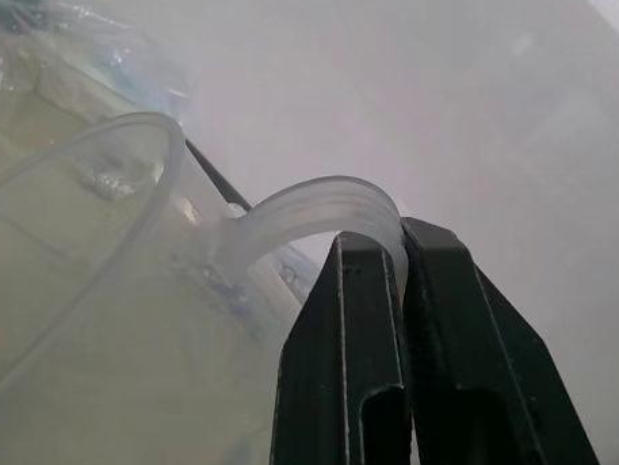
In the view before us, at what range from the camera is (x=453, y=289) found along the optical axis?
0.231 feet

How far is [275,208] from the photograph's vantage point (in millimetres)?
103

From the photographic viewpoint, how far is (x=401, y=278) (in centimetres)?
8.2

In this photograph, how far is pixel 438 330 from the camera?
65mm

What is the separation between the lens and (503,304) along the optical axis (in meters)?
0.070

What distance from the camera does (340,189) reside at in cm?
9.4

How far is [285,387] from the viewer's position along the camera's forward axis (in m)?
0.063

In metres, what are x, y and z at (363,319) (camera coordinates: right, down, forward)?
(0.007, 0.011, 0.067)

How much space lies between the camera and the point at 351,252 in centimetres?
7.8

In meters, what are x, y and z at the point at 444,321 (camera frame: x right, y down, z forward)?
(0.017, 0.011, 0.066)

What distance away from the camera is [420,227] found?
0.287ft
